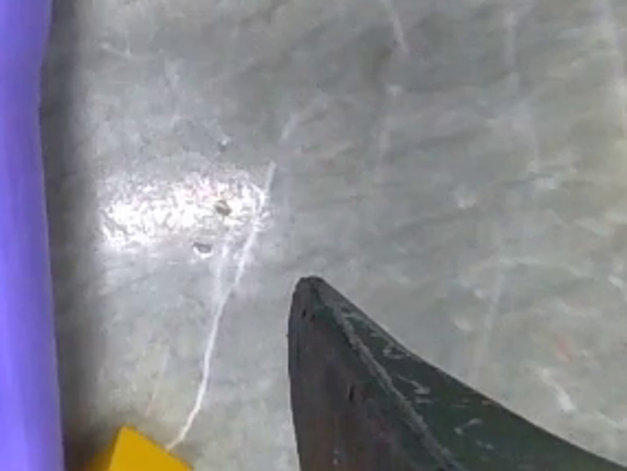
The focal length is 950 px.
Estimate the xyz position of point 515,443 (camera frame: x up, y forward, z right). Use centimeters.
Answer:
(-1.8, 8.7, 1.7)

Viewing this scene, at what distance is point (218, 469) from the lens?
275 millimetres

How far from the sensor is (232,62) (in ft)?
0.765

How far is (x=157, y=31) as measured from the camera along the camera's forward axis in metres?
0.229

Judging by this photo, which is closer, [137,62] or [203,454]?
[137,62]

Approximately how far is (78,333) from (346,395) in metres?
0.169

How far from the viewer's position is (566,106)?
0.240 metres

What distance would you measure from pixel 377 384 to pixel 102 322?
0.559 ft

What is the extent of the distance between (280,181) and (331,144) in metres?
0.016

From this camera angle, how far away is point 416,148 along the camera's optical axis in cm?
24.2

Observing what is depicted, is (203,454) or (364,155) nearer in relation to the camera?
(364,155)

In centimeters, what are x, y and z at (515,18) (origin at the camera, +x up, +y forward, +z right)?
(5.1, 23.2, 4.7)

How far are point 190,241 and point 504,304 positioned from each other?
83mm

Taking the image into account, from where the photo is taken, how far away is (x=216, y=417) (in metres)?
0.269

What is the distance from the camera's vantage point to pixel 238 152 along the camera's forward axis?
241 mm

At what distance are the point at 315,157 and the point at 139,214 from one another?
0.048 metres

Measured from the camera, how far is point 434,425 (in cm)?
9.1

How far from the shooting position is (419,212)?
0.249 m

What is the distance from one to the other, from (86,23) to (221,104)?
39 millimetres

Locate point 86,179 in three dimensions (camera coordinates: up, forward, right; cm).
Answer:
(1.5, 24.3, -6.0)
